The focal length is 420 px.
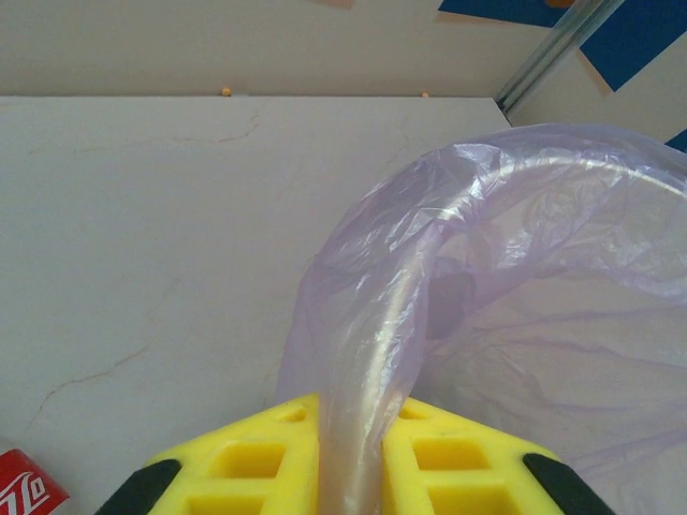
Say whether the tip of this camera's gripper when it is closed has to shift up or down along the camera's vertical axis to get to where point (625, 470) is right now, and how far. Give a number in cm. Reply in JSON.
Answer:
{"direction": "down", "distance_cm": 5.8}

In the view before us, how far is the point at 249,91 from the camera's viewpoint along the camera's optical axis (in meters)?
0.55

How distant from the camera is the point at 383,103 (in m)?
0.62

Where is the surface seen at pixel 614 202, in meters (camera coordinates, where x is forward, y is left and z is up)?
(0.136, -0.088, 0.018)

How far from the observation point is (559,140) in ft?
0.41

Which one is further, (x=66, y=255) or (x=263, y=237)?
(x=263, y=237)

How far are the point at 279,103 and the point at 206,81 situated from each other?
91mm

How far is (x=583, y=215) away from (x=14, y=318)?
382mm

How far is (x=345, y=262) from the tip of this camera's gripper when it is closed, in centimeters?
3.4

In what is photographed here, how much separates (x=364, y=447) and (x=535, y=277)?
4.80 inches

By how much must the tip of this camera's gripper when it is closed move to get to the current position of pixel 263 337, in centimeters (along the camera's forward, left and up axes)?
(29.4, 7.5, -3.9)

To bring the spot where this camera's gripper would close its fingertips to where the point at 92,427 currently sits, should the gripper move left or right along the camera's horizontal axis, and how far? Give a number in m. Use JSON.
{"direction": "left", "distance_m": 0.185}

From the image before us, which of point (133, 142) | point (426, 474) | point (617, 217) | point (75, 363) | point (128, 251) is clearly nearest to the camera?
point (426, 474)

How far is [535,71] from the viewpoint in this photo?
723 millimetres

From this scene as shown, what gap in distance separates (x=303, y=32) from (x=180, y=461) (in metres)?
0.53

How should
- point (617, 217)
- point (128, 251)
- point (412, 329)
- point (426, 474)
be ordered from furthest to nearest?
1. point (128, 251)
2. point (617, 217)
3. point (412, 329)
4. point (426, 474)

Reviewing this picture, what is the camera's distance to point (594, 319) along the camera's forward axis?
181 millimetres

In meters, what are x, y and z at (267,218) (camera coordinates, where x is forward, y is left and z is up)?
(0.450, 0.081, 0.041)

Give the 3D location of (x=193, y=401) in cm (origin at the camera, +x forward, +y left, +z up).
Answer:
(34.0, 12.2, -11.7)

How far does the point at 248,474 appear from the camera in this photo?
2.82 inches

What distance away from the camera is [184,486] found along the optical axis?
5.8 cm

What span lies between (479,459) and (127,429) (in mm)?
321

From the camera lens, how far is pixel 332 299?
0.307 feet

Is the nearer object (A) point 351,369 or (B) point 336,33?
(A) point 351,369

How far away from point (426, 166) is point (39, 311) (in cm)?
34.3

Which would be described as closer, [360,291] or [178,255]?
[360,291]

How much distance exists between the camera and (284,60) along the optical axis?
527mm
